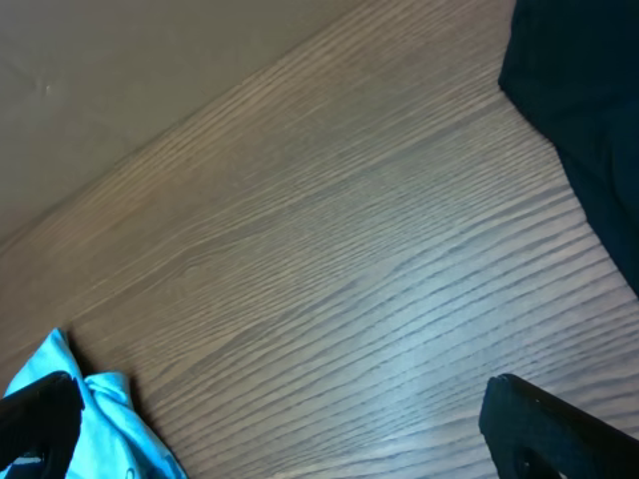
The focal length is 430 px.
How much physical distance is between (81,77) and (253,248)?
8.87 inches

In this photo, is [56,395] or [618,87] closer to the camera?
[56,395]

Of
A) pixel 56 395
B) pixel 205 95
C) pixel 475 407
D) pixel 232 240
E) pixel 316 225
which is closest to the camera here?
pixel 56 395

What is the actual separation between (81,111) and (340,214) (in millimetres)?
280

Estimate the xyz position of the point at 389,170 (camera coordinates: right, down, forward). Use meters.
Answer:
(0.059, -0.059, 0.380)

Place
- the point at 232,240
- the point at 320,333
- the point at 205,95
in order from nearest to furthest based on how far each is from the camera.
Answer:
the point at 320,333
the point at 232,240
the point at 205,95

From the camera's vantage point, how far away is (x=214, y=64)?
1.414ft

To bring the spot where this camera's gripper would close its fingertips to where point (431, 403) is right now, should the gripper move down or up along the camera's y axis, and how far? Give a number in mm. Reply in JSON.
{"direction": "down", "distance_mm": 85}

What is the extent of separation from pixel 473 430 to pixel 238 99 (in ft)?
1.238

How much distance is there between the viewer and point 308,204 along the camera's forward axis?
1.312ft

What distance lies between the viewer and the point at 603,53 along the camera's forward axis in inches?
13.01

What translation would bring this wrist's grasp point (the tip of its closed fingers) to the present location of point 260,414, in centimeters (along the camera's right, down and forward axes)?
(-4.2, 11.4, 26.9)

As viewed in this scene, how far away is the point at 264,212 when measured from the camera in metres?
0.414

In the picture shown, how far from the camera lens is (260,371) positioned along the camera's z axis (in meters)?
0.374

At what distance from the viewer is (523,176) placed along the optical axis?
34.1 centimetres

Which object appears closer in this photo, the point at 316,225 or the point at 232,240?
the point at 316,225

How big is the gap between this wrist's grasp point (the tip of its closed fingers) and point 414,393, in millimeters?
259

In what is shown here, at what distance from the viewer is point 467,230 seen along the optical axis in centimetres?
34.5

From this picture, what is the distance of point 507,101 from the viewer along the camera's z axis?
36.0cm

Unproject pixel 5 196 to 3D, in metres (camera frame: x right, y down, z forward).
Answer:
(-0.371, -0.051, 0.477)

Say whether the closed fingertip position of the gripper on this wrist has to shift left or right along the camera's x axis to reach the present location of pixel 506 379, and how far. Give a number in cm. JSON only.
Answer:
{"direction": "right", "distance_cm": 4.7}

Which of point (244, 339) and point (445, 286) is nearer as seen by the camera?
point (445, 286)

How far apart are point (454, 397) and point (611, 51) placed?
274mm

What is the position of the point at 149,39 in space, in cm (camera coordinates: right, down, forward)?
(-15.3, -18.1, 37.5)

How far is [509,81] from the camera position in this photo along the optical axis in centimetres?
35.8

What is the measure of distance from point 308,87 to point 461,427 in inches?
12.98

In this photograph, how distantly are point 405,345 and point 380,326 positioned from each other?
0.024 meters
